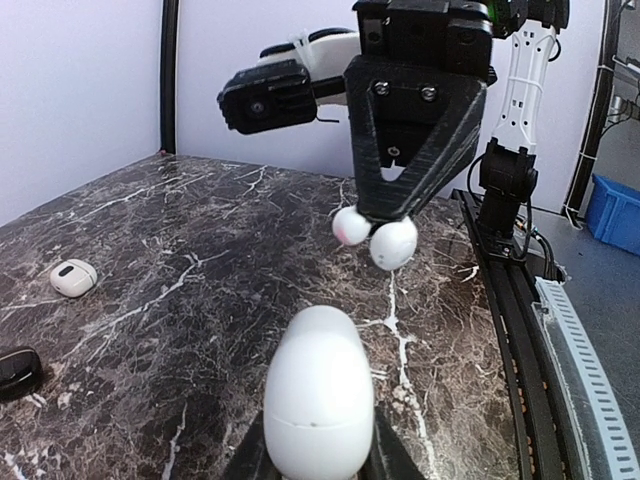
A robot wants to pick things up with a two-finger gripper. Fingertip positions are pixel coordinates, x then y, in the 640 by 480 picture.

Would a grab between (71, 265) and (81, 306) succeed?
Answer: Yes

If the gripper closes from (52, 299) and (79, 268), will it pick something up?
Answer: Yes

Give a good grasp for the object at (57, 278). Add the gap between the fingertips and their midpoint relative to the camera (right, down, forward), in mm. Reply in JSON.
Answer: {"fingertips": [[44, 300], [106, 269]], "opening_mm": 80, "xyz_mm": [-249, 45, 302]}

